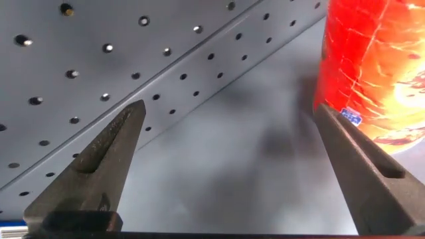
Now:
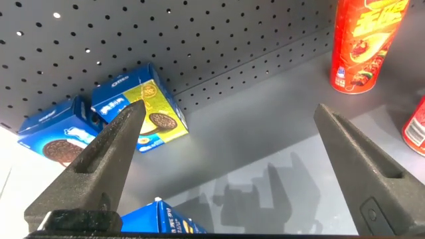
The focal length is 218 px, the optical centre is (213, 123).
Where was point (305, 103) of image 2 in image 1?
[291, 161]
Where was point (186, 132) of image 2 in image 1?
out of view
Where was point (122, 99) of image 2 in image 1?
out of view
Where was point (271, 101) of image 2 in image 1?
[214, 158]
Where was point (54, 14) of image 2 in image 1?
out of view
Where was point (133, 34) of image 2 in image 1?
out of view
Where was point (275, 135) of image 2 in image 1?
out of view
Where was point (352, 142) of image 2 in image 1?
on the gripper
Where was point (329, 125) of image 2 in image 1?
on the gripper
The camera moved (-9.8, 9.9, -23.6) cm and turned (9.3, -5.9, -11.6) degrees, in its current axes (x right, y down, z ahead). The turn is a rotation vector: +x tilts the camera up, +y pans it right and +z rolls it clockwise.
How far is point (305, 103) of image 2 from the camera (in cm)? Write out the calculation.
Match in image 1: (291, 161)
Lens distortion: small
Corrected for the turn = (291, 161) rotated by (-9.3, 5.9, 11.6) degrees = (308, 220)
Disparity in y = 220 − 103 = 117 px
Pixels from centre = 220 − 123 = 97 px
Depth = (focal length × move down − pixels from centre × move ahead) / disparity = (218 × 9.9 − 97 × (-23.6)) / 117 = (2158.2 − (-2289.2)) / 117 = 4447.4 / 117 = 38.0 cm
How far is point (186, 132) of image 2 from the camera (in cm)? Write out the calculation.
Match in image 1: out of view, so can't triangulate
Depth by eye ≈ 42.0 cm
